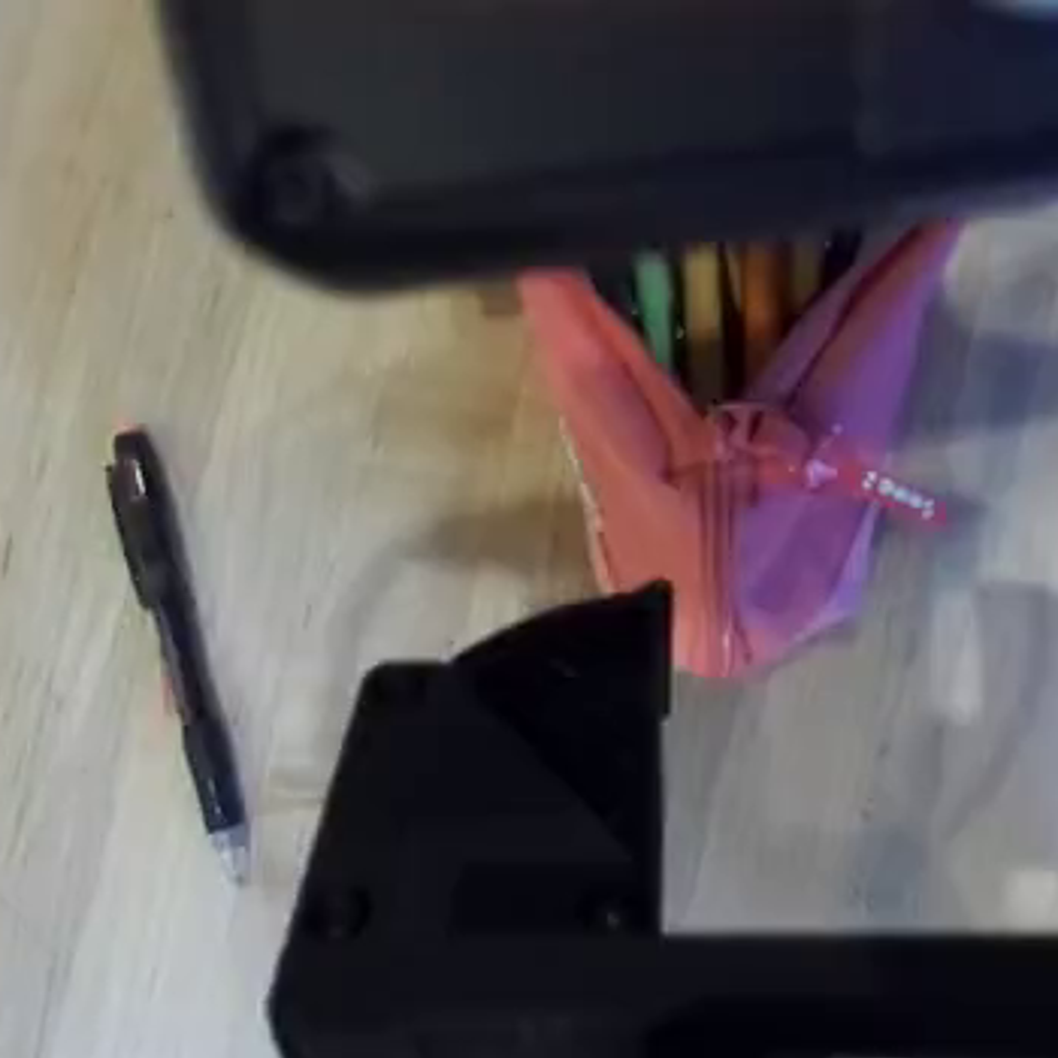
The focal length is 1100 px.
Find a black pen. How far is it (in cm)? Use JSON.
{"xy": [140, 485], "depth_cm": 34.3}
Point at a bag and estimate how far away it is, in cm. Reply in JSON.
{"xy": [736, 494], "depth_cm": 25.8}
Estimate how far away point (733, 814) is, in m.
0.341
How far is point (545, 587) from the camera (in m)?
0.347
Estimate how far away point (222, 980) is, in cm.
34.0
